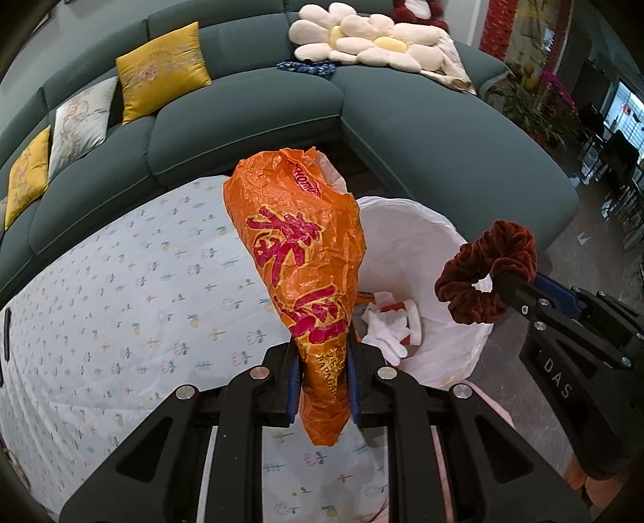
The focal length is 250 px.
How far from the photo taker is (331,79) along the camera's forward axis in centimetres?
79.2

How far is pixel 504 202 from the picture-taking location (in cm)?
46.5

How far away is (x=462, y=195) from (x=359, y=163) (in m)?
0.684

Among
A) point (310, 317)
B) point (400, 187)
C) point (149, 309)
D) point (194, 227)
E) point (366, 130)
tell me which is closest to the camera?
point (310, 317)

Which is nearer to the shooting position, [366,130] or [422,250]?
[422,250]

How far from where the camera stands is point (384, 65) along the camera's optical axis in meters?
0.830

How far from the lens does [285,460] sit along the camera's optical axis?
7.51 inches

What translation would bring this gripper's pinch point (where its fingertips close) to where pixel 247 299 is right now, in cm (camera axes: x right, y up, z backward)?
(-9.0, -1.1, -15.3)

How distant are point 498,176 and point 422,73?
0.669m

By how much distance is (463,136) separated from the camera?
56.3cm

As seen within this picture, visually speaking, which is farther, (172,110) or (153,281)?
(172,110)

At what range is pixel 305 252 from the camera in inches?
3.76

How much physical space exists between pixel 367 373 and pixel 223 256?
0.282 metres

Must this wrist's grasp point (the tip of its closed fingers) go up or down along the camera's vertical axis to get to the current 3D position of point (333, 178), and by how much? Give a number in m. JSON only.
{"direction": "up", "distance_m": 0.077}

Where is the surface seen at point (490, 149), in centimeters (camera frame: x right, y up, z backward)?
(48.8, 32.4, -54.5)

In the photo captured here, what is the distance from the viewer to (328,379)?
8.7 centimetres

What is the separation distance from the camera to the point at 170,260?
1.018ft

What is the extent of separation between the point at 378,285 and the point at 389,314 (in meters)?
0.063

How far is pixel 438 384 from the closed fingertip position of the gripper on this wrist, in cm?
16.8

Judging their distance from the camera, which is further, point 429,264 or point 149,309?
point 429,264

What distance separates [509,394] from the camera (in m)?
0.575

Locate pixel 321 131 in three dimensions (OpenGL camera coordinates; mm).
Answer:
(-4, 462, -800)

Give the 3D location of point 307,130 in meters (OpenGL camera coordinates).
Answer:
(-0.054, 0.453, -0.772)

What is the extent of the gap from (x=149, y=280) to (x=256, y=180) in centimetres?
29.4

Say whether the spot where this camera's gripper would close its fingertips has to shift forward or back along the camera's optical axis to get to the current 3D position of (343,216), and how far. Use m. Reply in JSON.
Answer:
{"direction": "back", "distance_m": 0.020}

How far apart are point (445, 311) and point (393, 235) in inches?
5.74

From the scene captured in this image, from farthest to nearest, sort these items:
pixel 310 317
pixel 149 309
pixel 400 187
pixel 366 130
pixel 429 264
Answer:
pixel 366 130 → pixel 400 187 → pixel 429 264 → pixel 149 309 → pixel 310 317
